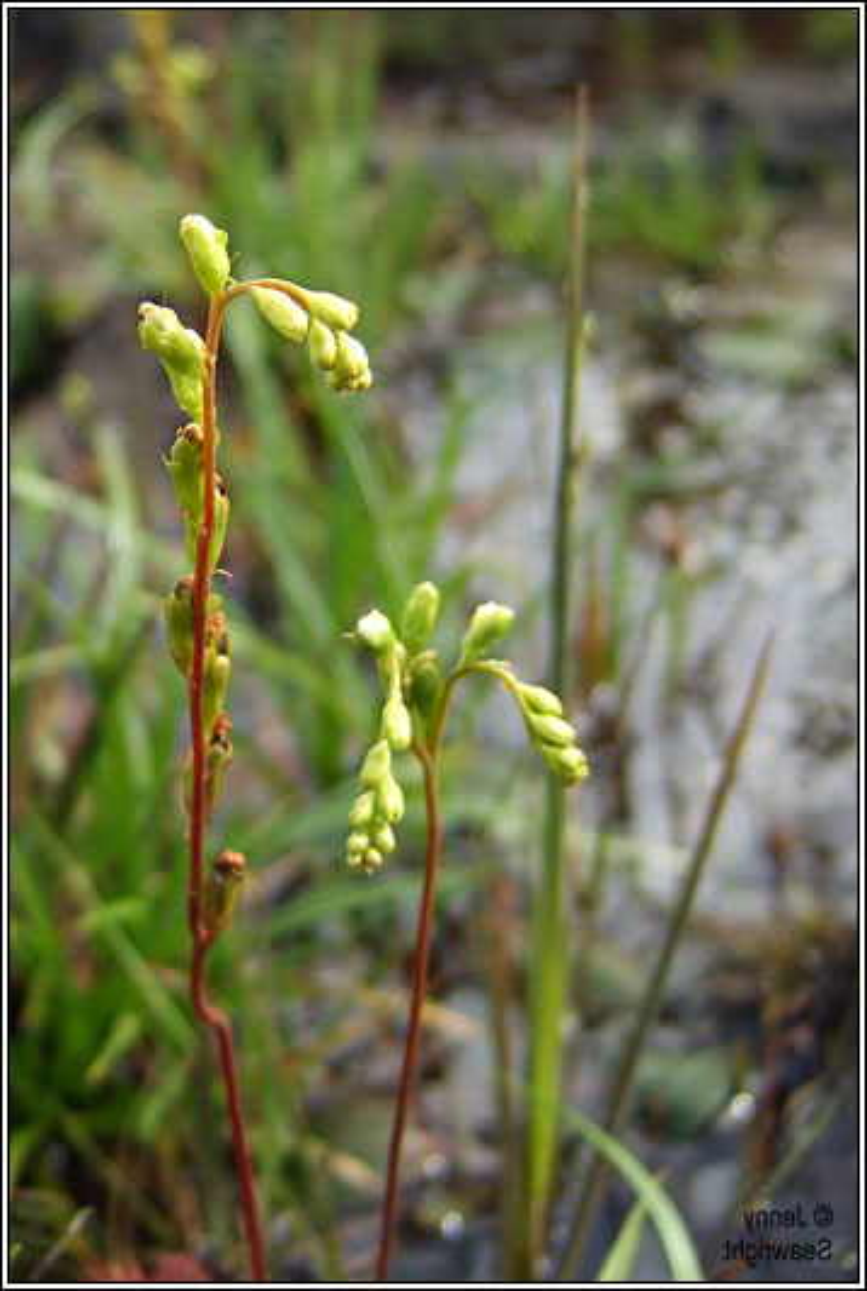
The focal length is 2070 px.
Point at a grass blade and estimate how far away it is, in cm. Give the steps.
Position in the image: (664, 962)
Edges: (563, 1272), (771, 638)
Span in pixels = √((771 − 563)² + (1272 − 638)²) = 667 px
True span ≈ 6.1 cm
Depth = focal length × true span ÷ span in pixels = 2070 × 6.1 ÷ 667 = 18.9 cm
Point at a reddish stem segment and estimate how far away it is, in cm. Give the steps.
Position in the image: (194, 829)
Edges: (216, 299), (260, 1280)
Span in pixels = √((260 − 216)² + (1280 − 299)²) = 982 px
True span ≈ 7.5 cm
Depth = focal length × true span ÷ span in pixels = 2070 × 7.5 ÷ 982 = 15.8 cm
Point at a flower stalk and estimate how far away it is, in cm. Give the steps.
Position in the image: (204, 609)
Edges: (226, 238), (255, 1277)
Span in pixels = √((255 − 226)² + (1277 − 238)²) = 1039 px
True span ≈ 7.1 cm
Depth = focal length × true span ÷ span in pixels = 2070 × 7.1 ÷ 1039 = 14.1 cm
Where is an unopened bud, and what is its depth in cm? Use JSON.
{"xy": [180, 623], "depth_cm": 14.5}
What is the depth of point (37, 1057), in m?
0.232
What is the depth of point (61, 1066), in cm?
23.2
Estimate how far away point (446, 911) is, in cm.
27.0
